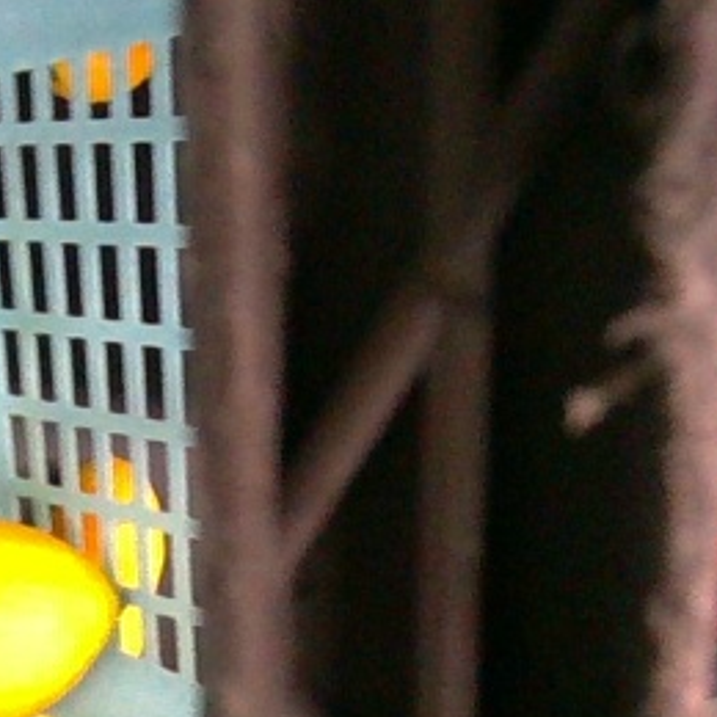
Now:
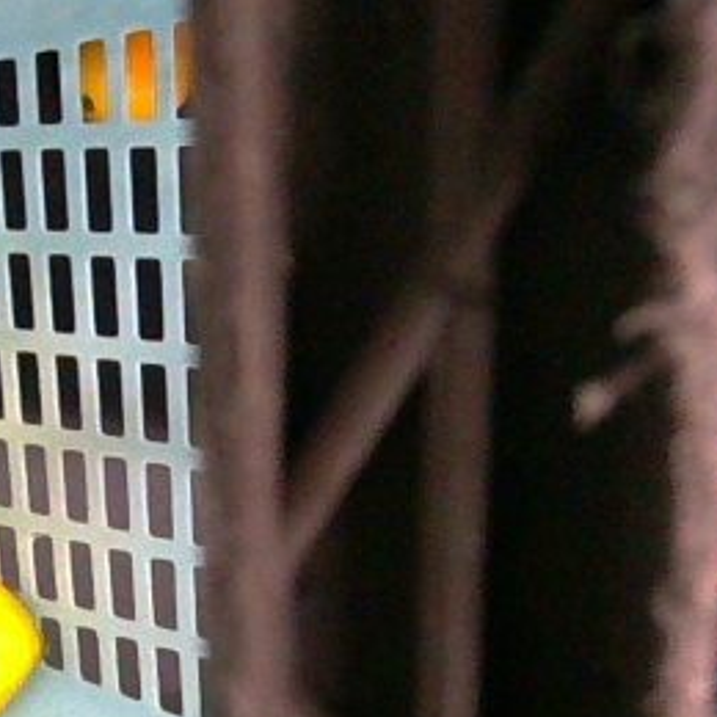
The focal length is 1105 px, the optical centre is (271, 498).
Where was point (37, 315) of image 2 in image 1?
moved
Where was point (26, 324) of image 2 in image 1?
moved
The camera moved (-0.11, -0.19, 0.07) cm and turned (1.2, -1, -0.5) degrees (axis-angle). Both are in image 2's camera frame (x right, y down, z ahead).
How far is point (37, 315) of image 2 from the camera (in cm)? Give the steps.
Match in image 1: it moved, so can't triangulate
Estimated depth ≈ 29.1 cm
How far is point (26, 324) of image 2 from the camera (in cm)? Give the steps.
Match in image 1: it moved, so can't triangulate
Estimated depth ≈ 30.0 cm
